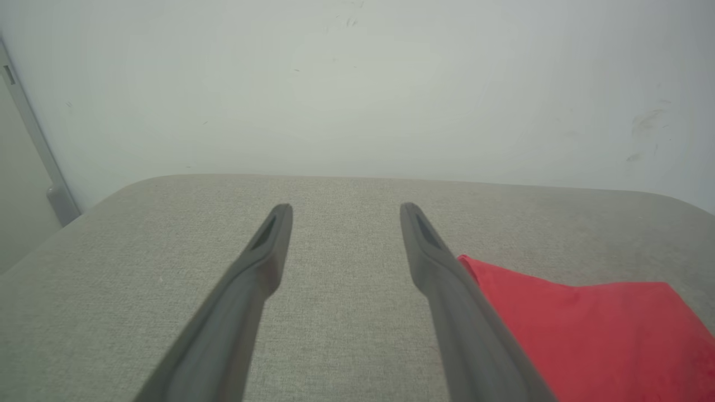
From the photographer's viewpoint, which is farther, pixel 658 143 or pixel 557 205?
pixel 658 143

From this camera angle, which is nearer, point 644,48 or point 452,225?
point 452,225

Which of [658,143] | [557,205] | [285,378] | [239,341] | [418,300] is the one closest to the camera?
[239,341]

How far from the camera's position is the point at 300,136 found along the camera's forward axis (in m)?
0.641

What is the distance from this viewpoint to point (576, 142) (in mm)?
652

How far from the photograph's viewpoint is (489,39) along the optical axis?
1.801 ft

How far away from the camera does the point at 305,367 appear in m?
0.204

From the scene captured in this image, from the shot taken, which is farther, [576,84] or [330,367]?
[576,84]

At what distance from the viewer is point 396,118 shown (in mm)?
623

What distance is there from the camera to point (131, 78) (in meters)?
0.576

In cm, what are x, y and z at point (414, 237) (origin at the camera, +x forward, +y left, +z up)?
(8.5, -1.8, -1.4)

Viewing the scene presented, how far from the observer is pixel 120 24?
524 mm

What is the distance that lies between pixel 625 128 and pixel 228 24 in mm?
925

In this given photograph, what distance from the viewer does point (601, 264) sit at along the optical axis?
1.030ft

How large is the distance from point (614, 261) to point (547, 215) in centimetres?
10.2

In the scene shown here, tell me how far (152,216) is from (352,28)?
1.566 feet

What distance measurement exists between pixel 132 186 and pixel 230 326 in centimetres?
53.8

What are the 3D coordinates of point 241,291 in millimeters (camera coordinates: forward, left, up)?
(69, 29, -26)

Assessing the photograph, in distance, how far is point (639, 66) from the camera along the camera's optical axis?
56.9 cm

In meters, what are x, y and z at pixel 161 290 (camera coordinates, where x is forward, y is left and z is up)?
(0.259, 0.187, -0.097)

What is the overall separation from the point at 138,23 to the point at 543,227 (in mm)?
804

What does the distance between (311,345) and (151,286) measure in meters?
0.173

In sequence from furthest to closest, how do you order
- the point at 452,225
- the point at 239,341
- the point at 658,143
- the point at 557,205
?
1. the point at 658,143
2. the point at 557,205
3. the point at 452,225
4. the point at 239,341
